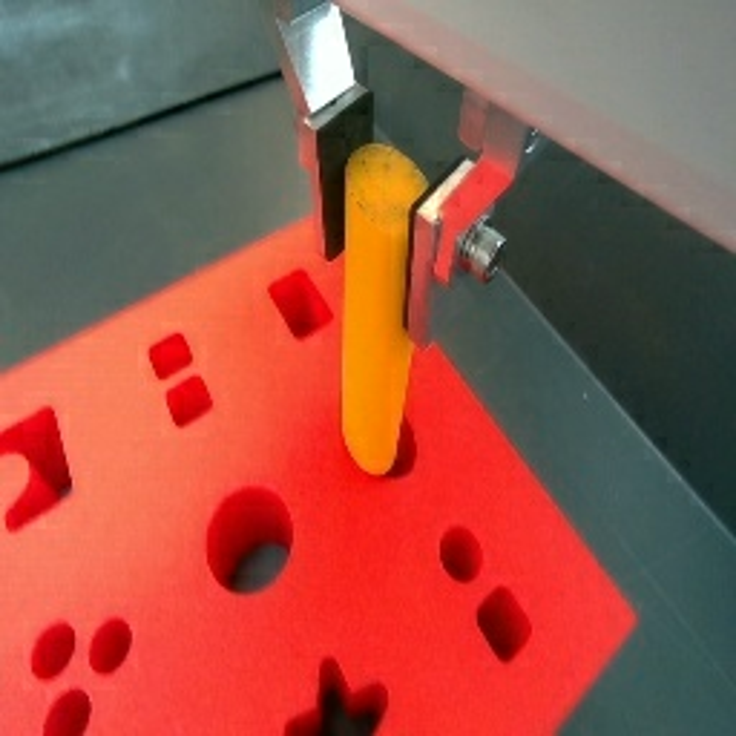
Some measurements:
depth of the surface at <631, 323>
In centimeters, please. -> 27.2 centimeters or so.
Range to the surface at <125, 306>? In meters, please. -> The camera is 0.308 meters from the surface at <125, 306>.
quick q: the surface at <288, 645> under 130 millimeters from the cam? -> no
